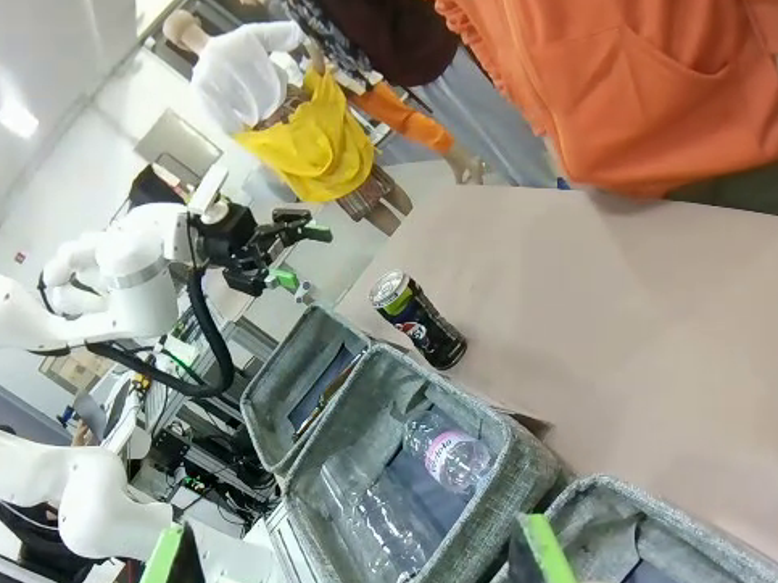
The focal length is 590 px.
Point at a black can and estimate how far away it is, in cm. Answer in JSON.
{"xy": [400, 303], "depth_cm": 67.6}
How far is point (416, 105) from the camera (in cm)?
260.8
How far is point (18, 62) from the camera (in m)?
2.824
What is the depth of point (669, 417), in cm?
43.4
